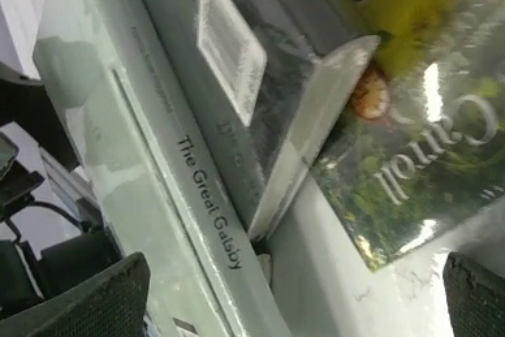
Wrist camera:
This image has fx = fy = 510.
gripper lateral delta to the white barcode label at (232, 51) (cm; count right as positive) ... -1.6
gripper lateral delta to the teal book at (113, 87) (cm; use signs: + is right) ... -7.1
